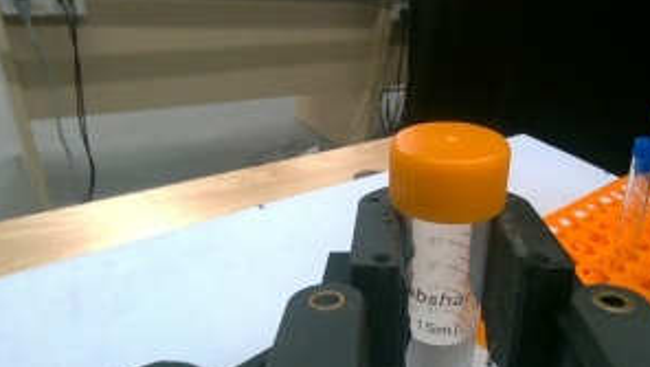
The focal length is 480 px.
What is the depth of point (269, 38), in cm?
156.1
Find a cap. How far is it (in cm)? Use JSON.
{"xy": [451, 157], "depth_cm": 8.5}
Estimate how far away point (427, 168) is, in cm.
8.6
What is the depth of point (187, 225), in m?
0.400
